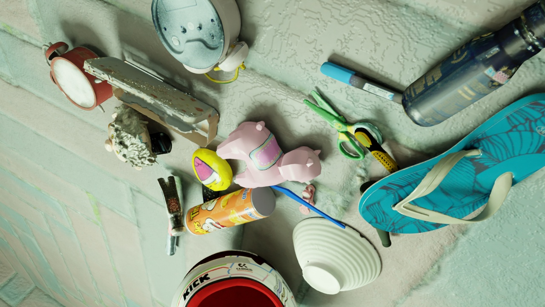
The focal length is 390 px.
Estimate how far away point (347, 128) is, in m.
0.54
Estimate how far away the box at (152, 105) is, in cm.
66.2
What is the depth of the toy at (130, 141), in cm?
77.5
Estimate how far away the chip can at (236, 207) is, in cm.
76.8
